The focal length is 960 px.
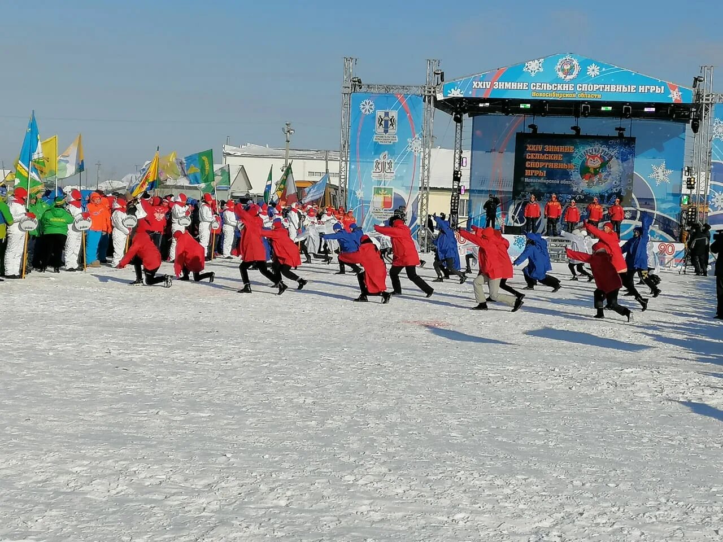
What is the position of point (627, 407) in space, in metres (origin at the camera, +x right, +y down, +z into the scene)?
(1.99, 1.02, 7.18)

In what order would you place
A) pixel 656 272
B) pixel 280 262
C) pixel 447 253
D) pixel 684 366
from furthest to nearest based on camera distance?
pixel 656 272 > pixel 447 253 > pixel 280 262 > pixel 684 366

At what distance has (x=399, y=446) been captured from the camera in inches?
222

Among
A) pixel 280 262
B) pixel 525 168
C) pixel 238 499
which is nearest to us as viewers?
pixel 238 499

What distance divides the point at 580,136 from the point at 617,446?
2859 centimetres

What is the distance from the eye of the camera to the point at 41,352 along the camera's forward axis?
8.74 m

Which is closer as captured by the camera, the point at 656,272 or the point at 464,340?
the point at 464,340

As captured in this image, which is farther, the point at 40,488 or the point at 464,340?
the point at 464,340

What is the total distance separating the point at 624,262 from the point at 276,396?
843cm

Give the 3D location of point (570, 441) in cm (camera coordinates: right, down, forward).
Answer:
(130, 106, 594)

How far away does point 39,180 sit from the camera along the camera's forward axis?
17.8 meters

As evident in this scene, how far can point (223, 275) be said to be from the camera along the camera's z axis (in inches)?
788

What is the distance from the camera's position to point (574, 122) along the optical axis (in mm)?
34031

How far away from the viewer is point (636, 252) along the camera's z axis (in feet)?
57.0

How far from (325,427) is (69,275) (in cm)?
1299

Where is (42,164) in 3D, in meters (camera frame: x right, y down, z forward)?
(-5.93, -1.99, 17.83)

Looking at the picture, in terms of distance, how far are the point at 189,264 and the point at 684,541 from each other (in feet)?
46.4

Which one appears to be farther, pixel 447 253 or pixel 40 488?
pixel 447 253

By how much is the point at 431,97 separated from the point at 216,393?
2634 cm

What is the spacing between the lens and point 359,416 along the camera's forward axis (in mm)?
6465

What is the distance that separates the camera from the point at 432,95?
32.1 metres

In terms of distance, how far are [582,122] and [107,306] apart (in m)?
24.5

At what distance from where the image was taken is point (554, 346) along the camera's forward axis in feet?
35.6
